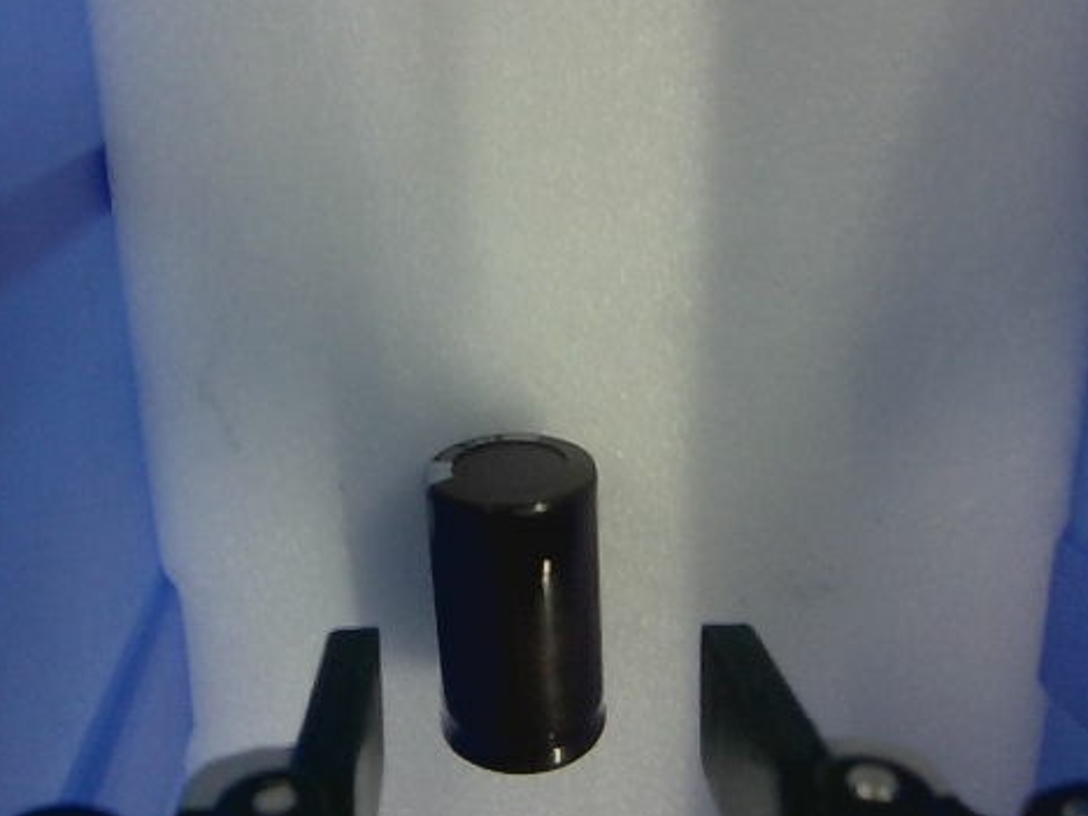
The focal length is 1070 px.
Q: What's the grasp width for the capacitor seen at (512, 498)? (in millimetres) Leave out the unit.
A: 30
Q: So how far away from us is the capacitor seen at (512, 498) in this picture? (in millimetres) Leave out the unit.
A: 186
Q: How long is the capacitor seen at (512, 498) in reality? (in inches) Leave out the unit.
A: 2.4
